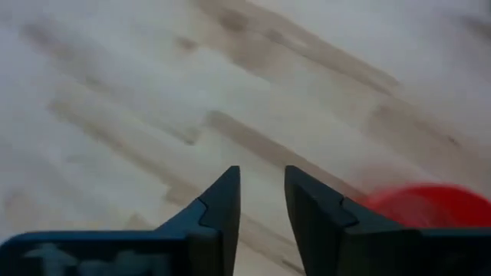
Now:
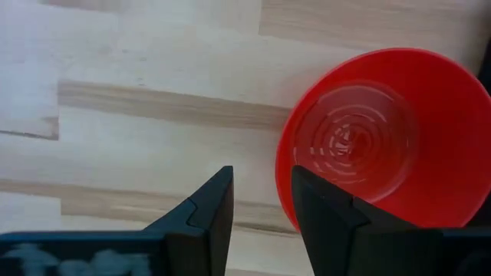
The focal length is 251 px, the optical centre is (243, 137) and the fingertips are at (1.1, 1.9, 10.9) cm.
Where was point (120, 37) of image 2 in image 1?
[266, 102]
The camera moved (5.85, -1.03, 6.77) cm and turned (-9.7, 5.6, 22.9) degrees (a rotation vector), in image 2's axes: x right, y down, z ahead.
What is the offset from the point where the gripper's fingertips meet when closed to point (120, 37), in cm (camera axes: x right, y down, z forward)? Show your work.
In image 1: (266, 102)
Lens distortion: small
With the camera's turn undone = (266, 102) rotated by (9.7, -5.6, -22.9) degrees = (218, 57)
Shift in x = 218 − 120 = 98 px
Pixels from centre = 218 − 243 = -25 px
Depth = (focal length × move right − pixels from centre × move ahead) ÷ shift = (251 × 5.85 − (-25) × 6.77) ÷ 98 = (1468.35 − (-169.25)) ÷ 98 = 1637.6 ÷ 98 = 16.7 cm
Right of the camera = (x − centre x) × depth ÷ focal length = (120 − 243) × 16.7 ÷ 251 = -8.2 cm
Down from the camera = (y − centre y) × depth ÷ focal length = (37 − 137) × 16.7 ÷ 251 = -6.7 cm
Offset = (right, down, depth) − fingertips = (-8.2, -6.7, 16.7) − (1.1, 1.9, 10.9) = (-9.3, -8.6, 5.8) cm
Would closing now pinch that exact spot? no
